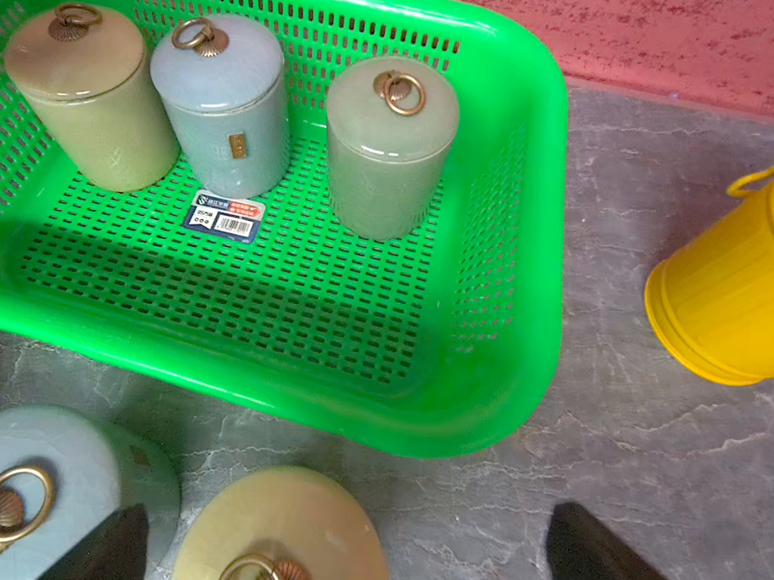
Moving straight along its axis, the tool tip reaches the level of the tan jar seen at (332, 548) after 3.6 cm.
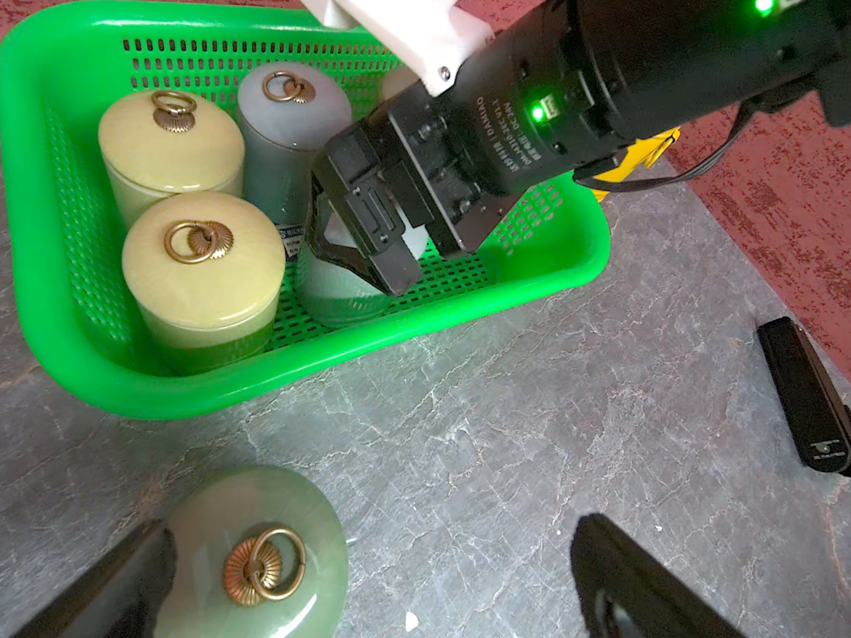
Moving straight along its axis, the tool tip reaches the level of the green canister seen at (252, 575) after 3.4 cm.
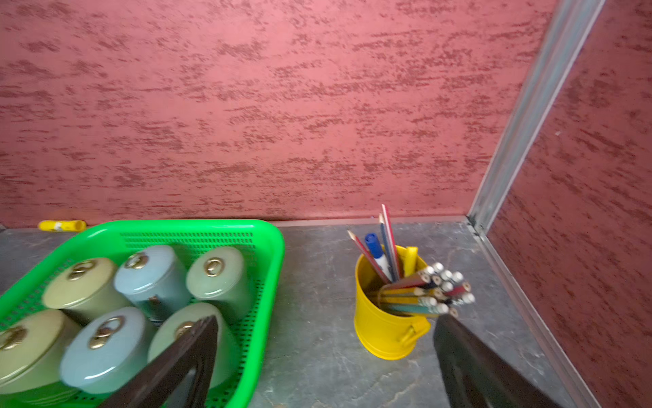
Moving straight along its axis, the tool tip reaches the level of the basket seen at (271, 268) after 18.3 cm.
